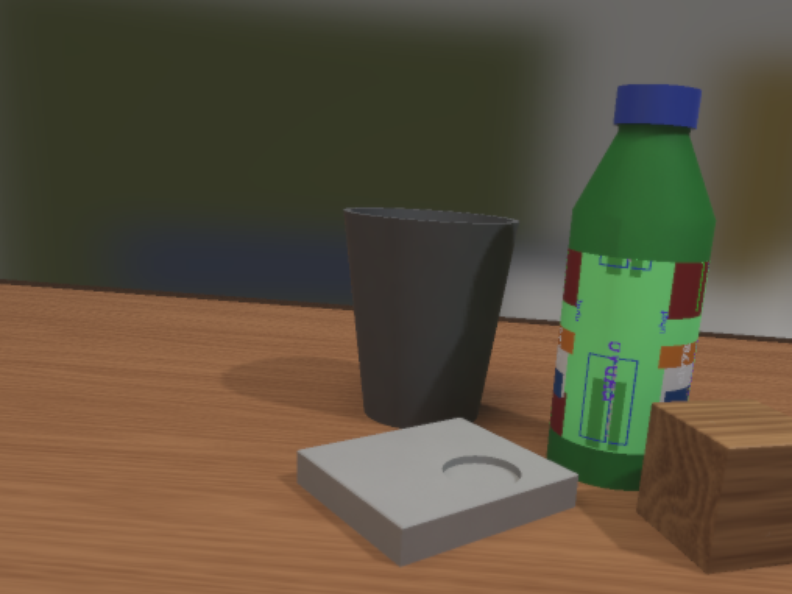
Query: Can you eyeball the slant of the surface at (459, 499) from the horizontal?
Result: 1°
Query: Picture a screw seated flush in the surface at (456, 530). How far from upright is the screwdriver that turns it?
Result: 90°
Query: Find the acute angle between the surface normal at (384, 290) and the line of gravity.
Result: 83°
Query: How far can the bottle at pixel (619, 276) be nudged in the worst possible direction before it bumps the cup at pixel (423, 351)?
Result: 1.2 in
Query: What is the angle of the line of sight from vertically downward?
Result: 80°
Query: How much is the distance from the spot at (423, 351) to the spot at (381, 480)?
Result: 3.3 in
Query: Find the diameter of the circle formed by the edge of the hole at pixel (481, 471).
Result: 1.1 in
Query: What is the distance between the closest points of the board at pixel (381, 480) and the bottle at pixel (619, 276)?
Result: 0.7 in
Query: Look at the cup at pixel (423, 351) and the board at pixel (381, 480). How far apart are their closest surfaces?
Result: 0.7 in
